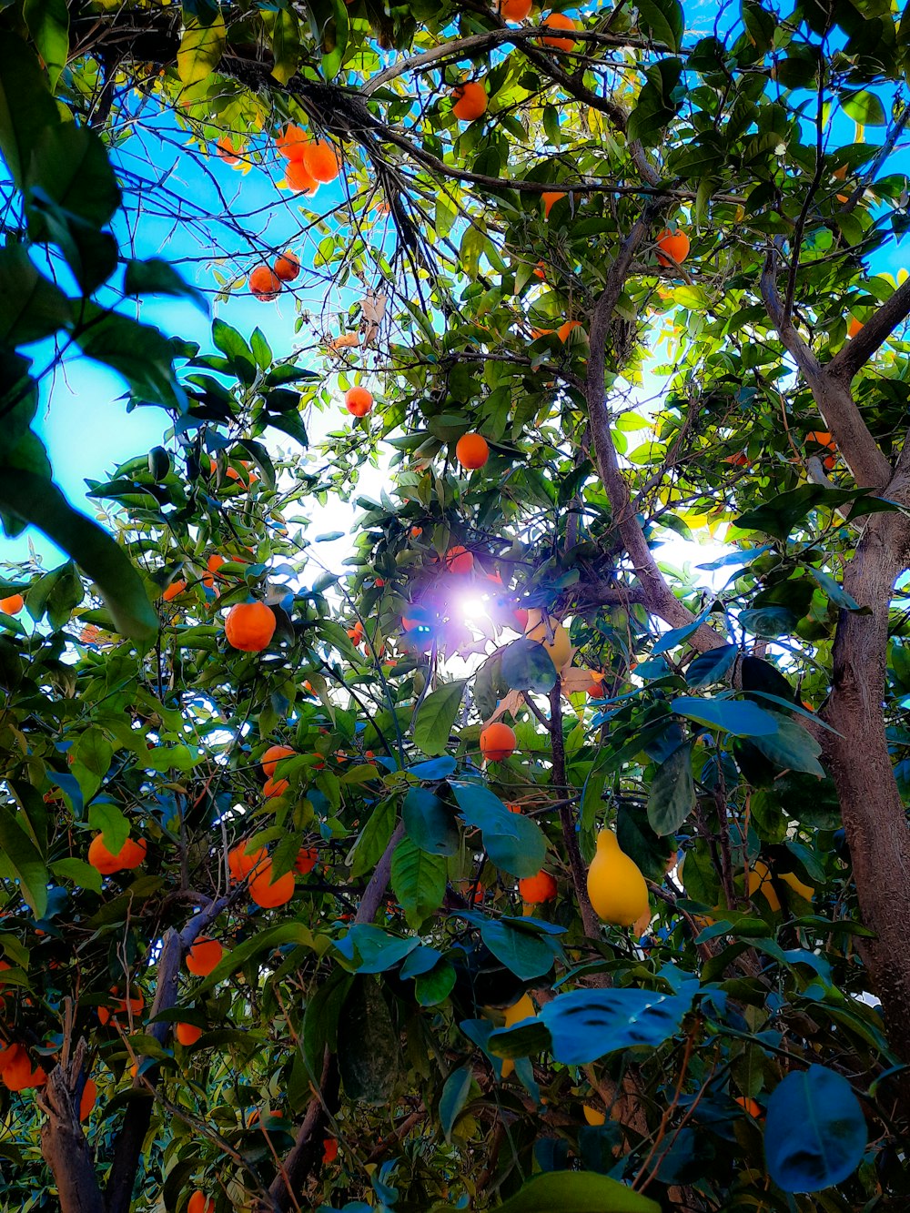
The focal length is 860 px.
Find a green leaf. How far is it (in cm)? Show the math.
Location: (727, 716)
Endpoints: (670, 703), (775, 725)
Size in pixels = √((775 - 670)² + (725 - 703)²) = 107 px
Real size ≈ 9.0 cm
Distance = focal length · real size / size in pixels = 860 · 9.0 / 107 = 72.3 cm
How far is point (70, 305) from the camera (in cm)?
42.4
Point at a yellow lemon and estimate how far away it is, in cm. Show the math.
Location: (615, 884)
Endpoints: (602, 830), (628, 925)
Size in pixels = √((628 - 602)² + (925 - 830)²) = 98 px
Real size ≈ 11.1 cm
Distance = focal length · real size / size in pixels = 860 · 11.1 / 98 = 97.4 cm
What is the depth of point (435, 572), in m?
1.63
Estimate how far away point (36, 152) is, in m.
0.42
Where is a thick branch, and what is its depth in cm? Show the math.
Location: (611, 459)
Endpoints: (636, 223), (694, 645)
Size in pixels = √((694 - 636)² + (645 - 223)²) = 426 px
Real size ≈ 64.9 cm
Distance = focal length · real size / size in pixels = 860 · 64.9 / 426 = 131.0 cm
